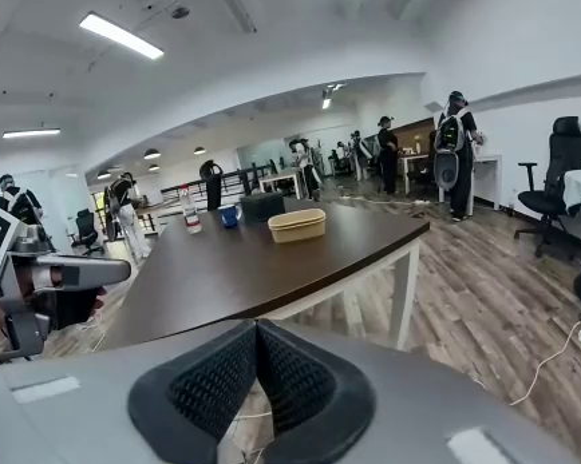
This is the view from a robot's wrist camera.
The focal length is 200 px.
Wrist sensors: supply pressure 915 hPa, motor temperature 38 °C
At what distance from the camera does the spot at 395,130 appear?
440cm
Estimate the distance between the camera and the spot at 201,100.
302cm
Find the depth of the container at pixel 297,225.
58cm
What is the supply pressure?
The supply pressure is 915 hPa.
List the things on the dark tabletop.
Bottle, blue mug, dark box, tan container
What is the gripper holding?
Nothing
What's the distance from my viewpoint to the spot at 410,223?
57cm
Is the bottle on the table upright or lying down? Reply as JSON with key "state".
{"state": "upright"}
